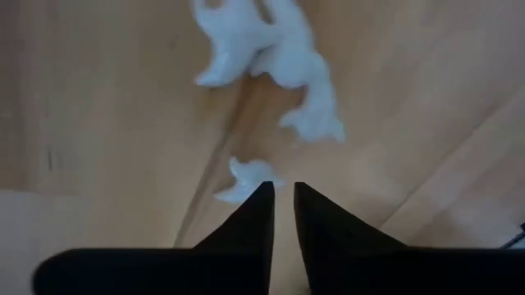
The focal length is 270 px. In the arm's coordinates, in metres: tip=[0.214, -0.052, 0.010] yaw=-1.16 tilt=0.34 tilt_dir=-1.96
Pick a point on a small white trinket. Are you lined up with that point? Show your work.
Small white trinket: pixel (245, 177)
Where the gripper would land: (274, 164)
Offset right in the picture ≈ -0.015 m
Offset up in the picture ≈ -0.002 m
Picture right, in the arm's axes = (cos(yaw), sin(yaw)) = (cos(-1.16), sin(-1.16)) = (0.399, -0.917)
Picture up, in the arm's axes = (-sin(yaw), cos(yaw)) = (0.917, 0.399)
Move = offset right × picture right + offset up × picture up = -0.015 × (0.399, -0.917) + (-0.002) × (0.917, 0.399) = (-0.008, 0.013) m
New position = tip + move = (0.214, -0.052) + (-0.008, 0.013) = (0.206, -0.039) m
Distance to move = √((-0.008)² + 0.013²) = 0.015 m
Lined up (within 0.02 m)? 0.015 < 0.02, so yes
